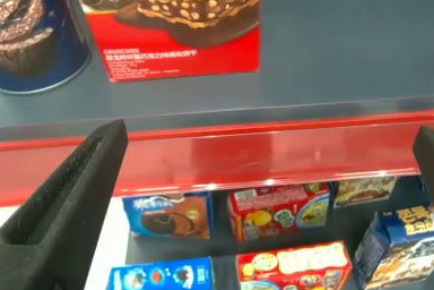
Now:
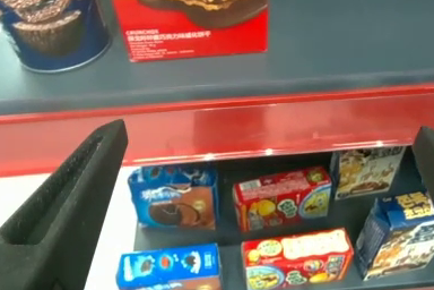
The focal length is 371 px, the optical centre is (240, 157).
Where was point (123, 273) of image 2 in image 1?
[113, 288]
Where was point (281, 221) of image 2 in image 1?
[278, 231]
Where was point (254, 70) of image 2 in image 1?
[245, 93]
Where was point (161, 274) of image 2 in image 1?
[152, 289]
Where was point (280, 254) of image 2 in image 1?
[276, 268]
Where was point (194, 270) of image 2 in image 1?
[187, 285]
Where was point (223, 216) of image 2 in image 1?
[218, 225]
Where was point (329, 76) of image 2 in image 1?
[327, 101]
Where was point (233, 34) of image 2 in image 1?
[222, 53]
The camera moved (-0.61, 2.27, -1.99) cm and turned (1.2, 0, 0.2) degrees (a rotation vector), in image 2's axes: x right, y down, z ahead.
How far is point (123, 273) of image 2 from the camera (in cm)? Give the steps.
Same point in image 1: (113, 288)
Lens distortion: small
Without the rotation = (113, 288) rotated by (-1.2, 0, -0.2) degrees = (112, 297)
Parallax in y = 297 - 273 = 24 px
Pixels from centre = 297 - 157 = 140 px
Depth = (focal length · move down - pixels from centre · move ahead) / parallax = (371 · 2.27 - 140 · (-1.99)) / 24 = (842.17 - (-278.6)) / 24 = 1120.77 / 24 = 46.7 cm
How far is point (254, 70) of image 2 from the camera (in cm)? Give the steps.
Same point in image 1: (245, 93)
Lens distortion: small
Without the rotation = (245, 93) rotated by (-1.2, 0, -0.2) degrees = (245, 101)
Parallax in y = 101 - 70 = 31 px
Pixels from centre = 101 - 157 = -56 px
Depth = (focal length · move down - pixels from centre · move ahead) / parallax = (371 · 2.27 - (-56) · (-1.99)) / 31 = (842.17 - 111.44) / 31 = 730.73 / 31 = 23.6 cm
